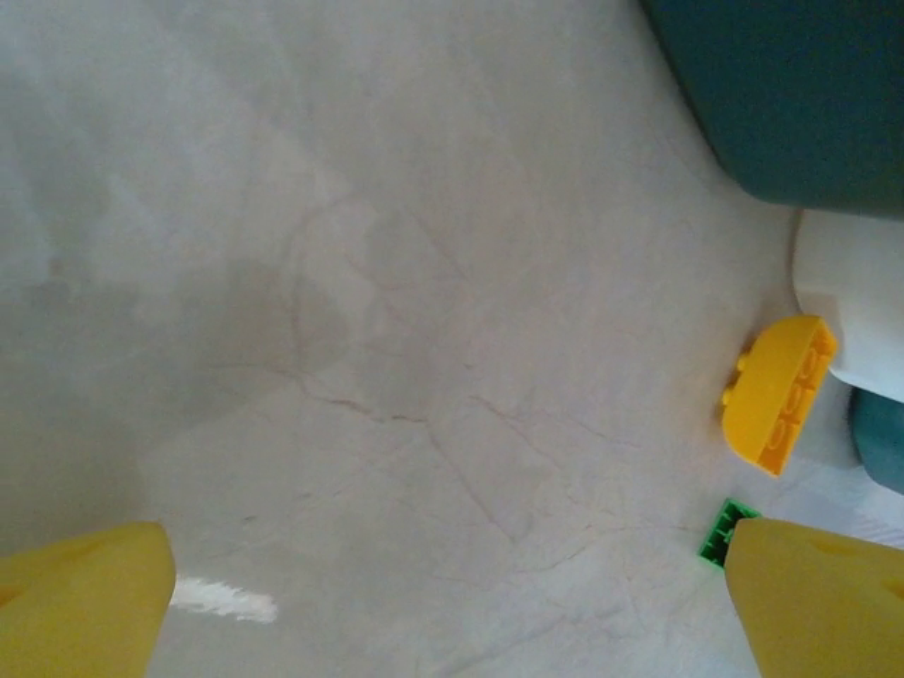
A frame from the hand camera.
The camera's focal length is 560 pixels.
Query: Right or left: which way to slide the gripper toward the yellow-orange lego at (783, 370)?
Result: Right.
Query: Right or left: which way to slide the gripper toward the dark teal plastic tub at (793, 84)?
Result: Right.
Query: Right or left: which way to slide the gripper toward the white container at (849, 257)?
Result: Right.
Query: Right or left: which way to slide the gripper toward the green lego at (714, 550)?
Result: Right.
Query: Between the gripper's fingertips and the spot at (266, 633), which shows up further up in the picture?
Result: The gripper's fingertips.
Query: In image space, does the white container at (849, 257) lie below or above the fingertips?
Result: Above.
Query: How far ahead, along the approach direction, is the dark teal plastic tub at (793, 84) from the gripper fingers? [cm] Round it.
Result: 7 cm.
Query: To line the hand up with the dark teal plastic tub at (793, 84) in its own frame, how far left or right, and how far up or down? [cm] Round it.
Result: Right: 8 cm, then up: 7 cm.
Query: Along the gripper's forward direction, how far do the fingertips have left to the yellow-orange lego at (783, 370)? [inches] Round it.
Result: 5 in.
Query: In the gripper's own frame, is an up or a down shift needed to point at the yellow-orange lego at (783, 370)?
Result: Down.
